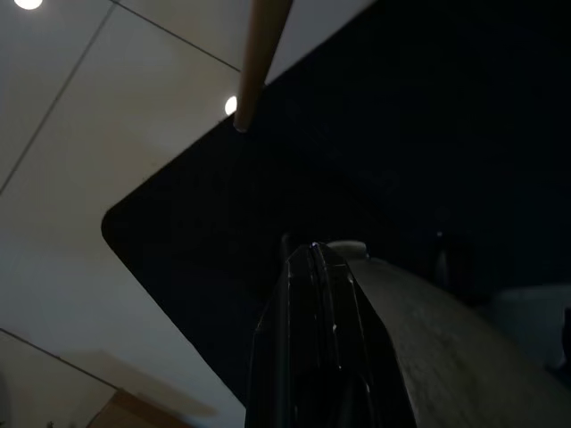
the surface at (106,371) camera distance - 23.5 inches
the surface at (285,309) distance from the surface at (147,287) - 23.4 inches
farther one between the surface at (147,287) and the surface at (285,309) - the surface at (147,287)
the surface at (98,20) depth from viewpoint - 24.6 inches
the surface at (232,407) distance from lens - 24.2 inches
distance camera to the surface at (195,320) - 24.1 inches
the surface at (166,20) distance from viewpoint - 25.0 inches
